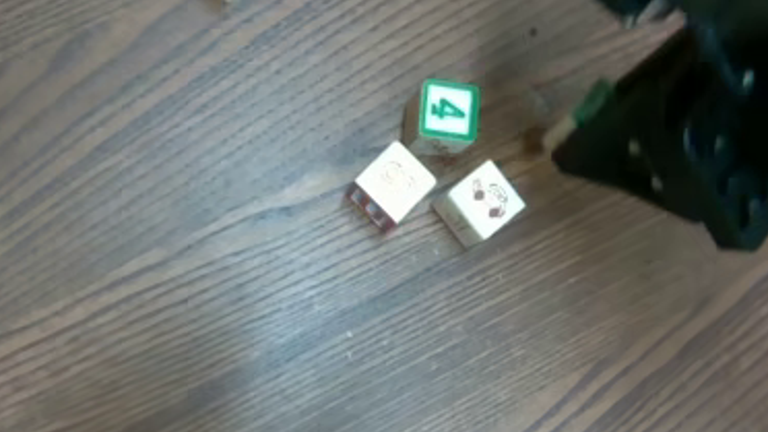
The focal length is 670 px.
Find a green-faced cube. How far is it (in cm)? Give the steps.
Pixel: (436, 129)
Edge pixels: (408, 114), (478, 121)
Size in pixels = √((478 − 408)² + (121 − 114)²) = 70 px
Physical size ≈ 3.5 cm
Depth = focal length × physical size ÷ size in pixels = 670 × 3.5 ÷ 70 = 33.5 cm
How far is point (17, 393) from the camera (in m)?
0.331
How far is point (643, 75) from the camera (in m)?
0.295
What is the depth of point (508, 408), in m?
0.364
